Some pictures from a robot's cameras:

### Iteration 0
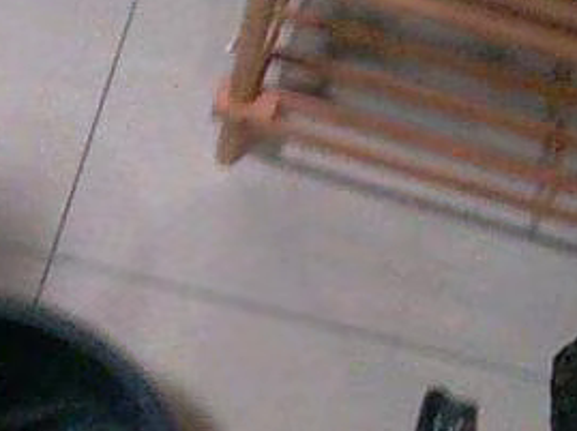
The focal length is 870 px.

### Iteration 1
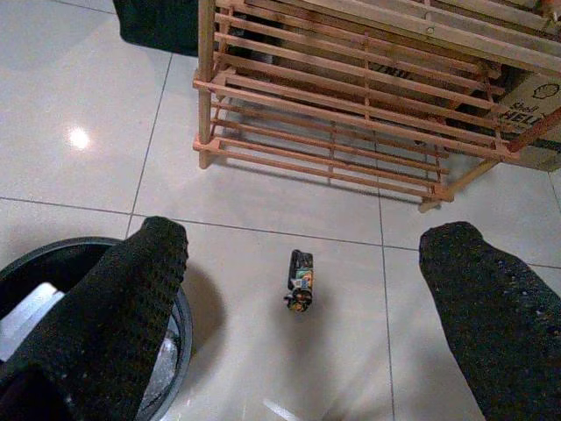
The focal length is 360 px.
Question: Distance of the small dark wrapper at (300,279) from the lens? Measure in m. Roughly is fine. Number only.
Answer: 0.69

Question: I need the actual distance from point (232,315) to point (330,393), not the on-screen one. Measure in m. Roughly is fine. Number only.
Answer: 0.23

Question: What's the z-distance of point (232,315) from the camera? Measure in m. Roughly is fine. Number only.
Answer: 0.67

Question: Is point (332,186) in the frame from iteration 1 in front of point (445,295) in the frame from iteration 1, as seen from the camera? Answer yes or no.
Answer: no

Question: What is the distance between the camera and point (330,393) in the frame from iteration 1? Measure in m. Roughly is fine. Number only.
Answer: 0.64

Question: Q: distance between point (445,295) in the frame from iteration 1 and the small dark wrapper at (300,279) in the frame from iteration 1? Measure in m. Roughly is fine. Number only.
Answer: 0.61

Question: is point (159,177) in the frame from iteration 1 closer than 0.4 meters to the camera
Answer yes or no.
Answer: no

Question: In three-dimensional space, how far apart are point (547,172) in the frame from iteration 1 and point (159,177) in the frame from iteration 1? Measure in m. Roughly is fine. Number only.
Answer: 1.01

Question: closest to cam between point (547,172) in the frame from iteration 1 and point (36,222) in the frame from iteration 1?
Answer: point (36,222) in the frame from iteration 1

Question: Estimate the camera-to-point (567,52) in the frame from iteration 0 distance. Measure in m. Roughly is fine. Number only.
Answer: 0.57

